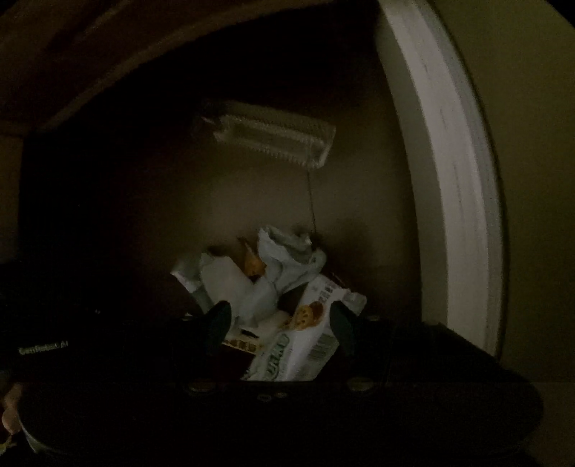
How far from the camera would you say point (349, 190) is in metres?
0.28

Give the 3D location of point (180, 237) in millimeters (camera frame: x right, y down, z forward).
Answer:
(-133, -9, 334)

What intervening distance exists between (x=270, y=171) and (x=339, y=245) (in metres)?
0.12

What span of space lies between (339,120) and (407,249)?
0.16 meters

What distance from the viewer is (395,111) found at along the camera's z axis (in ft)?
0.85

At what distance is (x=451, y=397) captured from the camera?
0.04 m

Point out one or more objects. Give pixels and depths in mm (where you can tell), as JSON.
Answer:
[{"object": "dark furniture", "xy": [72, 54]}, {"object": "white baseboard", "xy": [452, 180]}, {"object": "printed cookie wrapper", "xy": [305, 345], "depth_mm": 257}, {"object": "clear ribbed plastic container", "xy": [270, 140]}]

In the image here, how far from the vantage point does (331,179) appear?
28.3 centimetres

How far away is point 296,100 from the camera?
28.6 centimetres

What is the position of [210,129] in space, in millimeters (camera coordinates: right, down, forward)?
(-92, -150, 315)

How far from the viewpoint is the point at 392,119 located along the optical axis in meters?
0.26

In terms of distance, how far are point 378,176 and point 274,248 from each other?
13.9cm

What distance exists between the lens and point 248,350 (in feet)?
1.01

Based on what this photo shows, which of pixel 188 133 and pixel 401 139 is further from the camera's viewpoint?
pixel 188 133

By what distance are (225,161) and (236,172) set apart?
0.071ft

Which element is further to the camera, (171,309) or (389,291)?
(171,309)

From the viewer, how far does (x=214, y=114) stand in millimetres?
312
